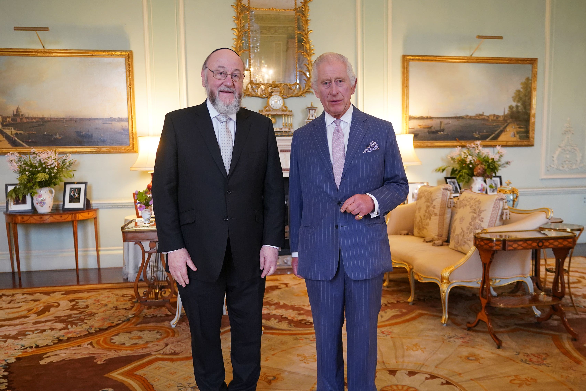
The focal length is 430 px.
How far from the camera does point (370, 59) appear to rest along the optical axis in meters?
6.26

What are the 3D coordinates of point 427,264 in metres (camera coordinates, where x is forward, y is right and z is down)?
(3.83, 1.17, 0.60)

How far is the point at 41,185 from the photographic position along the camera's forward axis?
526cm

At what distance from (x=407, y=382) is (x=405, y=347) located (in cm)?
56

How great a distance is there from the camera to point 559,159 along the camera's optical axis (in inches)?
273

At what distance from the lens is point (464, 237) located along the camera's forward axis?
3839 mm

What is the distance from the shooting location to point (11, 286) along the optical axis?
483 cm

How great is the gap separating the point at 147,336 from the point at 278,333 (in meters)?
1.03

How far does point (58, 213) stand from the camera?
5.22 metres

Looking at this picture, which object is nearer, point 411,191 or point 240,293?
point 240,293

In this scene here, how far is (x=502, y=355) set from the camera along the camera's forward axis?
117 inches

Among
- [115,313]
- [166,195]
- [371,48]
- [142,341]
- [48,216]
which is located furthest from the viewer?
[371,48]

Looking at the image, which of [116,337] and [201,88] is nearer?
[116,337]

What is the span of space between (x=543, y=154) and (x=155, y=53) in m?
5.96

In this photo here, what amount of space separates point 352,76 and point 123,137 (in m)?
4.54

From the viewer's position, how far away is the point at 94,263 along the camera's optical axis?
5789 millimetres

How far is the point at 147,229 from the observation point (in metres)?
3.71

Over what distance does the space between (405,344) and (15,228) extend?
4.60 m

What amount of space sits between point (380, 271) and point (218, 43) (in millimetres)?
4770

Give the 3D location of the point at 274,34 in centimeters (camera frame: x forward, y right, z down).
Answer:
(597, -26, -220)

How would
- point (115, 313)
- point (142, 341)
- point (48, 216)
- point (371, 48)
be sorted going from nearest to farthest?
point (142, 341) → point (115, 313) → point (48, 216) → point (371, 48)

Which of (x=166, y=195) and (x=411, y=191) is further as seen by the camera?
(x=411, y=191)

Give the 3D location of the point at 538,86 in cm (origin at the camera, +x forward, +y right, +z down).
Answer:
(682, 379, -169)
